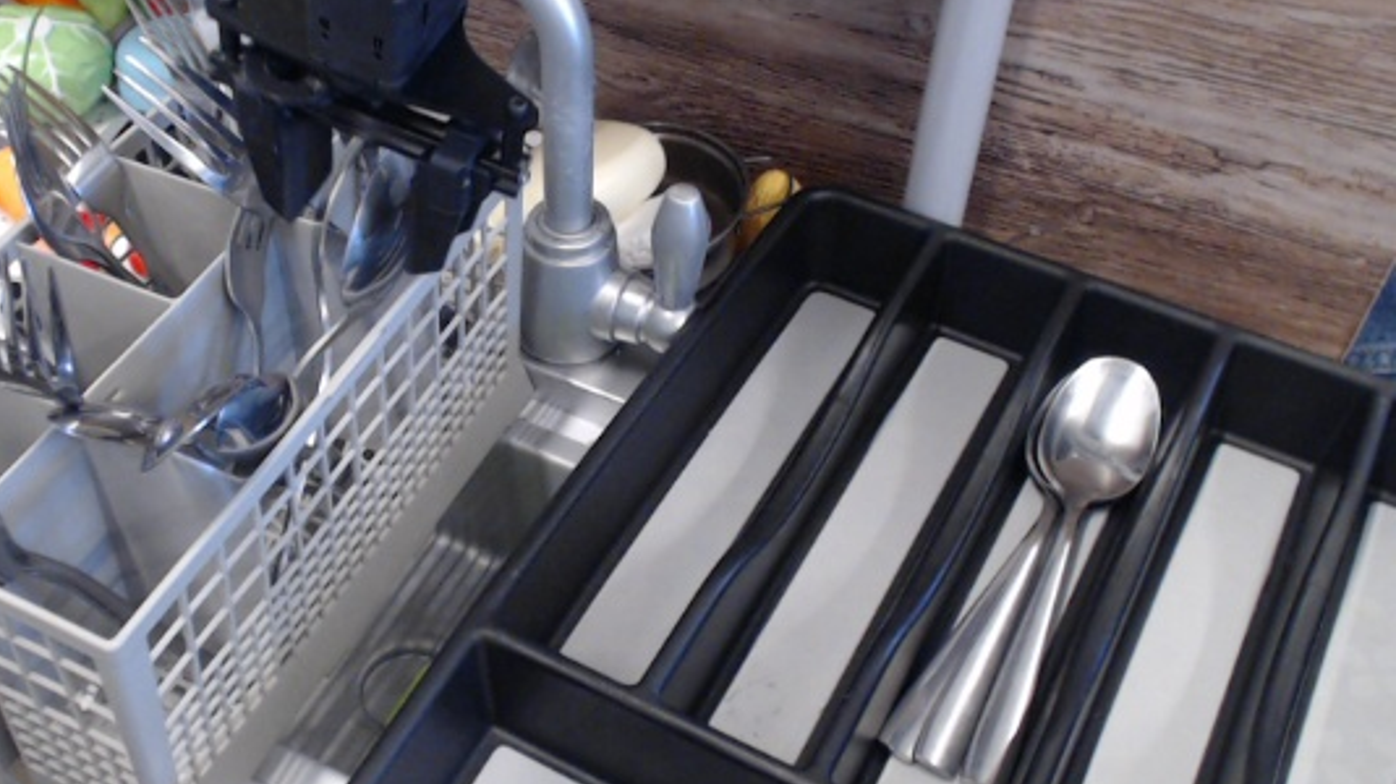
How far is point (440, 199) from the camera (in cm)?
45.5
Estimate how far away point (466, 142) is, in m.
0.447
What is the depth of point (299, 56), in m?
0.443
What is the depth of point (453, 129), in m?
0.446
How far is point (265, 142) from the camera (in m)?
0.469
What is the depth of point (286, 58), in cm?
46.0
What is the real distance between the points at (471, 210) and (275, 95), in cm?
6.9
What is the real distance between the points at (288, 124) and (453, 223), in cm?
5.8
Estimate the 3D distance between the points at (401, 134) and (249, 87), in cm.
4.5
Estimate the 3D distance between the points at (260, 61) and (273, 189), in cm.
4.2
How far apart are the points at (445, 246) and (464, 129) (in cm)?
4.0
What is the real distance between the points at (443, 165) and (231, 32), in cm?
7.6
